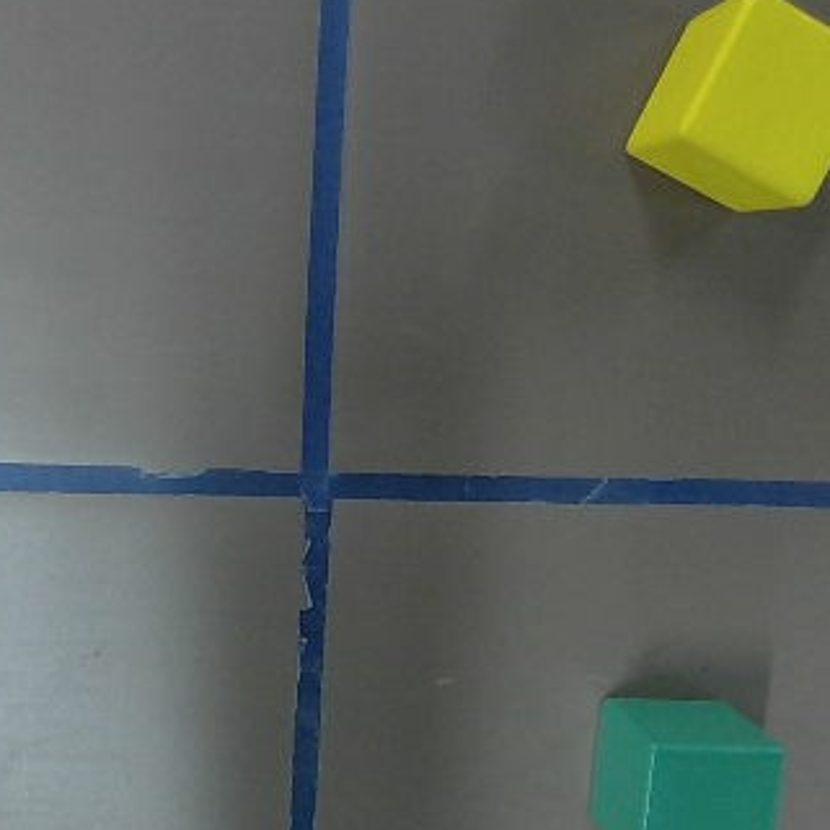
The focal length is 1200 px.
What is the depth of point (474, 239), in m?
0.420
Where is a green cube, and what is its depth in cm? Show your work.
Position in the image: (689, 779)
Opposite edges: (593, 785), (779, 792)
Span in the image = √((779 − 593)² + (792 − 785)²) = 186 px
Real span ≈ 6.7 cm
Depth = focal length × real span ÷ span in the image = 1200 × 6.7 ÷ 186 = 43.2 cm
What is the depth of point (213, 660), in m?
0.445
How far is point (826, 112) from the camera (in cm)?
37.3
